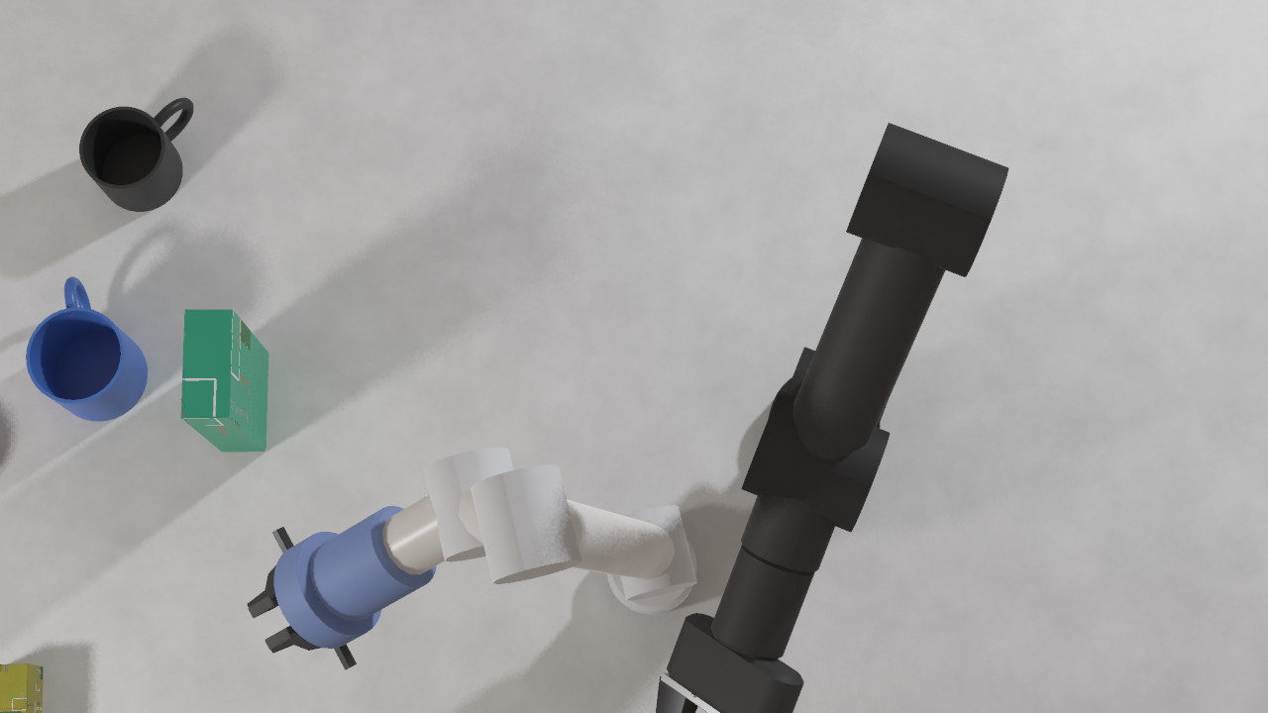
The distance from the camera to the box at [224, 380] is 174 centimetres.
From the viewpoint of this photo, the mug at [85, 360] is 191 centimetres away.
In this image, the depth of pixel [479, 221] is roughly 194 centimetres.
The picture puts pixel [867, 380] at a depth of 139 centimetres.
